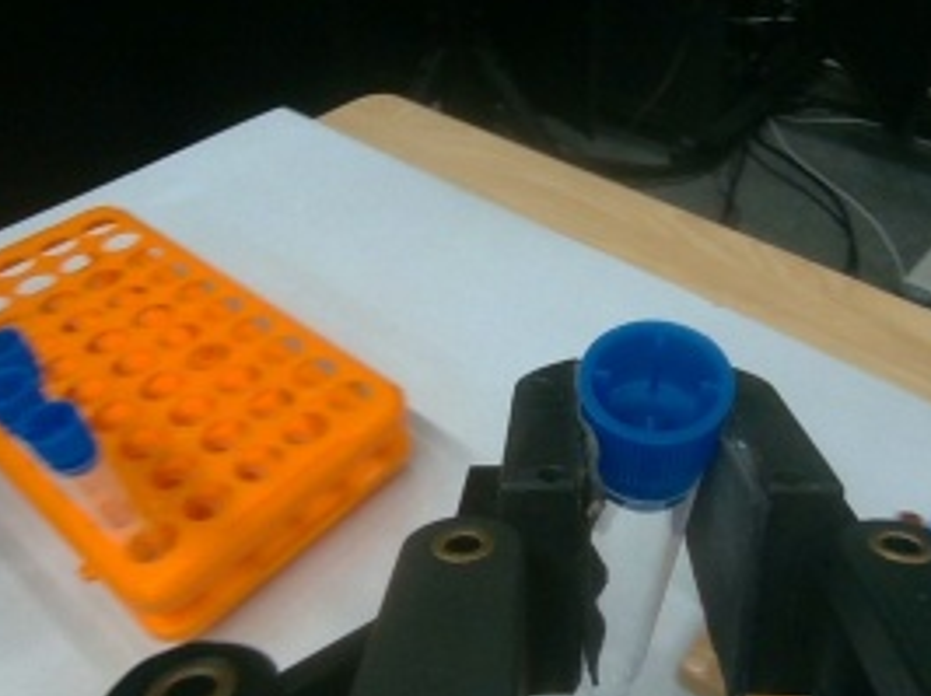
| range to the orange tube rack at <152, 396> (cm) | 32 |
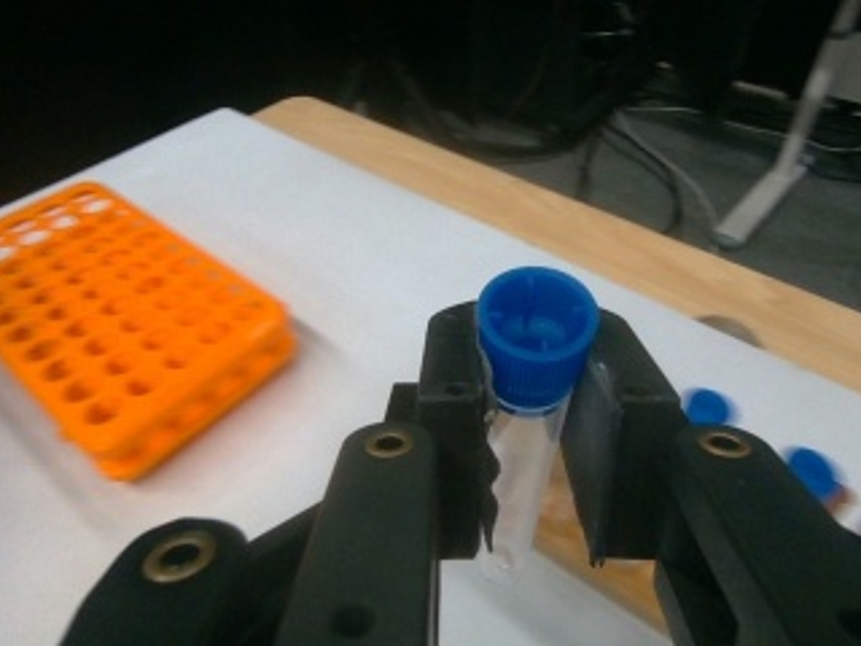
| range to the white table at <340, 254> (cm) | 45 |
